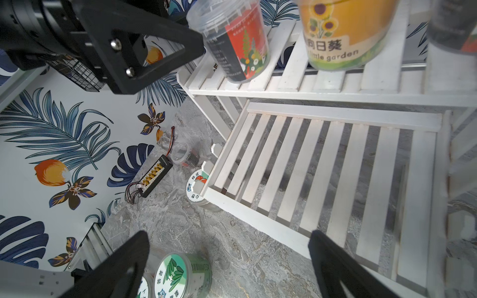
Prompt: The sunflower tub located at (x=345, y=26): how far above or below the gripper axis, as the wrist camera sees it? In millimetres, please.
Response: 103 mm up

Prompt: distance from camera to the sunflower tub? In millimetres, please.
Response: ~103 mm

Prompt: lateral offset of the sunflower tub from the end effector's fingertips. In millimetres, please.
Response: 70 mm right

